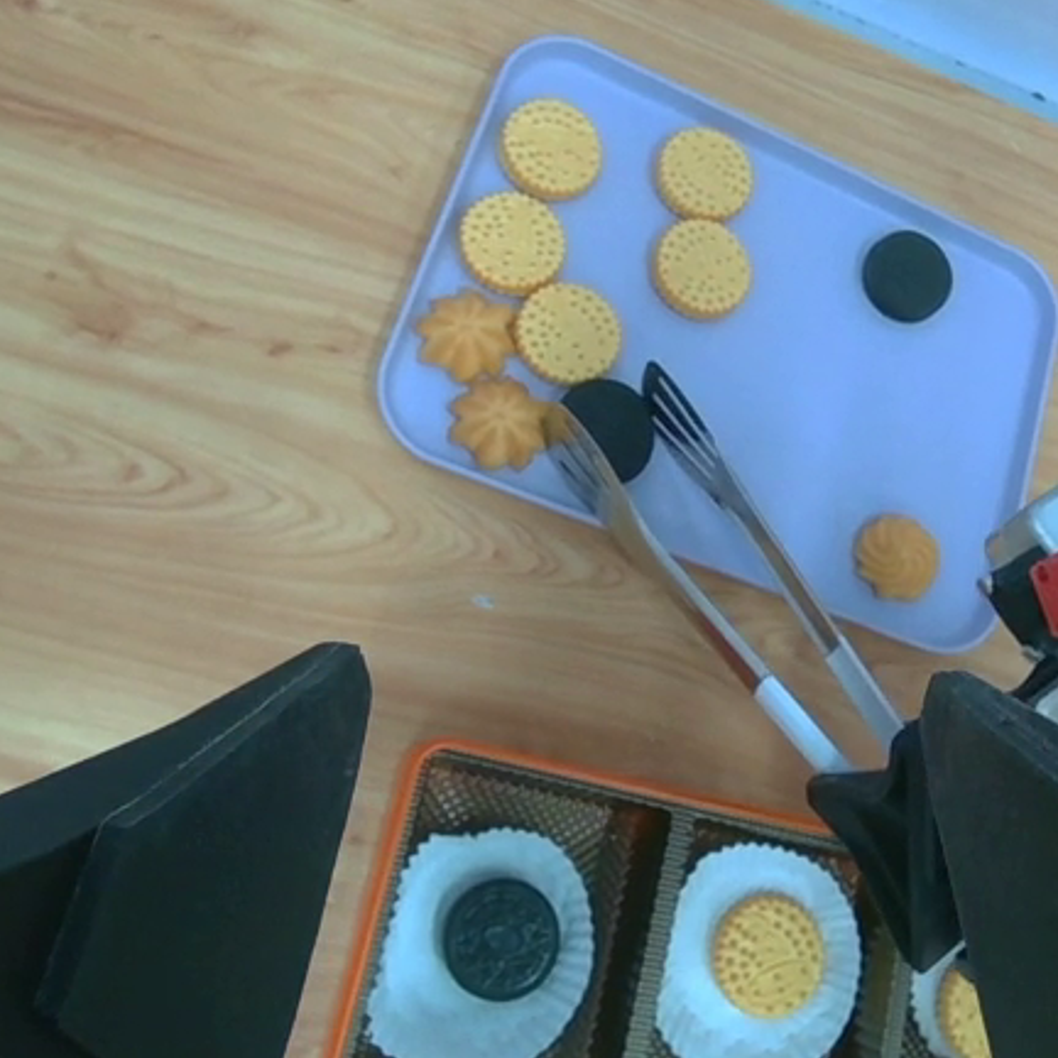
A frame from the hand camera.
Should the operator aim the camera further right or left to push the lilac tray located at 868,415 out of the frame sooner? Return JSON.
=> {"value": "left"}
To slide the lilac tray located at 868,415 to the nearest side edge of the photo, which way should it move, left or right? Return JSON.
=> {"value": "right"}
